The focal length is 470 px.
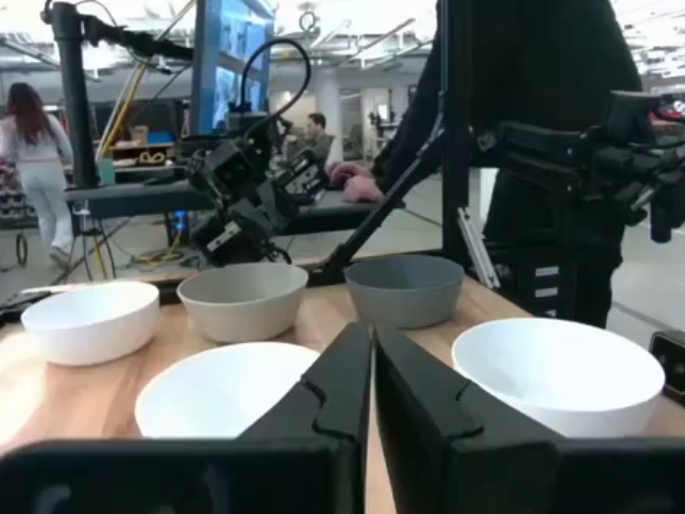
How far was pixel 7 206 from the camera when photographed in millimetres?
3681

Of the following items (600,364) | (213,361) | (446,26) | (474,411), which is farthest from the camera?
(446,26)

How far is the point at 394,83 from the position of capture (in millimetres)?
3963

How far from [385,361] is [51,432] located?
39.3 centimetres

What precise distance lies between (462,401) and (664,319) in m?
2.44

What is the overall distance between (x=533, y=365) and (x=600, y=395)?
0.05 meters

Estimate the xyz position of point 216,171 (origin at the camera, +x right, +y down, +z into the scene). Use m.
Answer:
(-0.143, -0.097, 0.526)

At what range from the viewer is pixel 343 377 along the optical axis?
2.97 inches

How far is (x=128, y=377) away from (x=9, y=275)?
3.33 m

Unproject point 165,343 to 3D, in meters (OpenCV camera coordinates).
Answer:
(-0.194, 0.095, 0.507)

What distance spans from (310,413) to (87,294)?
23.69 inches

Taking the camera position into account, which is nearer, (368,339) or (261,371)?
(368,339)

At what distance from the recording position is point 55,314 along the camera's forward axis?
0.54 meters

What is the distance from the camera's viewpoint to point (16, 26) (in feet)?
12.20

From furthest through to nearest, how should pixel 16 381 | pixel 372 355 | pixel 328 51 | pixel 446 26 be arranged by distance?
pixel 328 51, pixel 446 26, pixel 16 381, pixel 372 355

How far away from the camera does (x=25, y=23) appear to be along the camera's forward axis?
3727 millimetres

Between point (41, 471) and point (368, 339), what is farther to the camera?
point (368, 339)

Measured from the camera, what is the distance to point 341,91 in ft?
12.88

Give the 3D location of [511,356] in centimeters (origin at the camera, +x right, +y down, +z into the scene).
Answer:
(13.5, 8.0, 37.9)

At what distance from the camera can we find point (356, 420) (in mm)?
62

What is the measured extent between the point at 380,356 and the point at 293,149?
20.66 inches

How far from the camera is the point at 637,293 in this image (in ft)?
7.56
